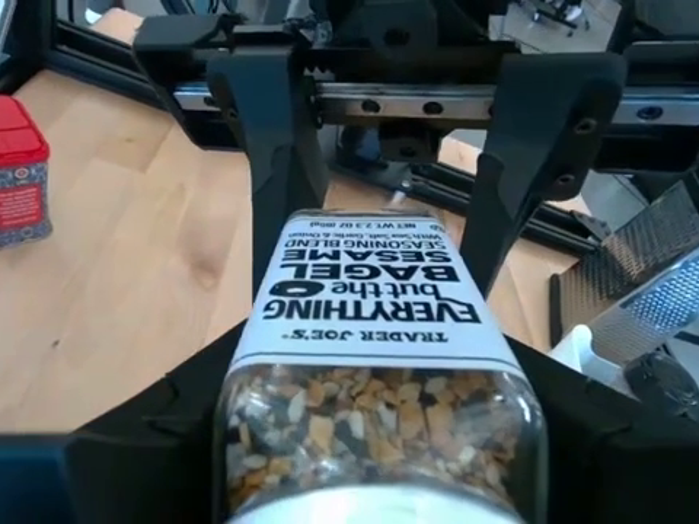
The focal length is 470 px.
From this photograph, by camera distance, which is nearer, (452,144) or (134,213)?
(134,213)

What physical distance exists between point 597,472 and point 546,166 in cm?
8.6

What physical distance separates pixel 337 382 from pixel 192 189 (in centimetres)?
41.1

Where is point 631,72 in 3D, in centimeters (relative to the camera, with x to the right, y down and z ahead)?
(8.0, -5.4, 13.8)

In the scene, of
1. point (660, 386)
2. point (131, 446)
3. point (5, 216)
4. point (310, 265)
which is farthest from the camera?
point (660, 386)

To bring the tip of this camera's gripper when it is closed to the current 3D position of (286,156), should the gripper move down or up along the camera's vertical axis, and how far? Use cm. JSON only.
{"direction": "up", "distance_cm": 4.8}

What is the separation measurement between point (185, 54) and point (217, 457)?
0.136 meters

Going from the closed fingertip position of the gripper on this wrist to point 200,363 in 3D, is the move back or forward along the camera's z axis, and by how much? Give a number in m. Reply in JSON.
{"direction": "back", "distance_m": 0.031}

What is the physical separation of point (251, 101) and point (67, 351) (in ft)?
0.788

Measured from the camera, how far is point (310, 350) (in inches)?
2.60

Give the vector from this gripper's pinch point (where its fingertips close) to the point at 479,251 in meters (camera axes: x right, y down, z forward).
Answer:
(0.028, -0.021, 0.011)

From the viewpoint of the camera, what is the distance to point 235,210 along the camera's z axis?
442 mm

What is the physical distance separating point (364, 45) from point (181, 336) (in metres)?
0.255

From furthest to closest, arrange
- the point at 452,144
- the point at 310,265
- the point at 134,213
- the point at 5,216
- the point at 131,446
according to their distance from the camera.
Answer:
the point at 452,144, the point at 134,213, the point at 5,216, the point at 310,265, the point at 131,446

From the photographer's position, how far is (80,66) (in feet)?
1.536

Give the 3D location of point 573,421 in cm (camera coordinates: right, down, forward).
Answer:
(3.0, 2.2, 6.6)

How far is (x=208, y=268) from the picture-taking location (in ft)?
1.259

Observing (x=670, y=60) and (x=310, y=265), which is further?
(x=670, y=60)

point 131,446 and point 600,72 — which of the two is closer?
point 131,446

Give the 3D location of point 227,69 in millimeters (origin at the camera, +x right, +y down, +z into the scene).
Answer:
(-36, -58, 139)

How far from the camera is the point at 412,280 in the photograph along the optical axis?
8.7 centimetres

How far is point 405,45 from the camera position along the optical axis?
14.4 cm

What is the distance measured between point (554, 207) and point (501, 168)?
1.951ft

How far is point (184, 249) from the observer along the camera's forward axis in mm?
385

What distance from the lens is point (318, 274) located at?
0.088 meters

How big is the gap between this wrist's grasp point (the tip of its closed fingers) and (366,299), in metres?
0.032

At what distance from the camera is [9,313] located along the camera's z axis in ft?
0.960
